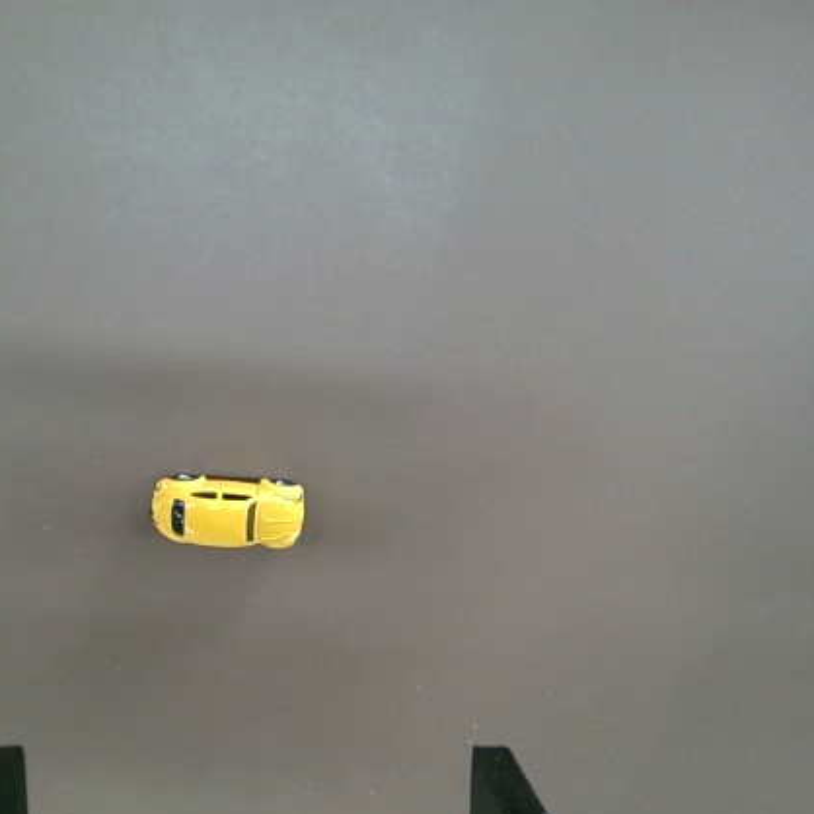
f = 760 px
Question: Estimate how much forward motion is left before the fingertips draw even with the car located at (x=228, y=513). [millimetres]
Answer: 347

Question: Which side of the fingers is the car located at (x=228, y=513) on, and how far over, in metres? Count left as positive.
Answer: +0.037

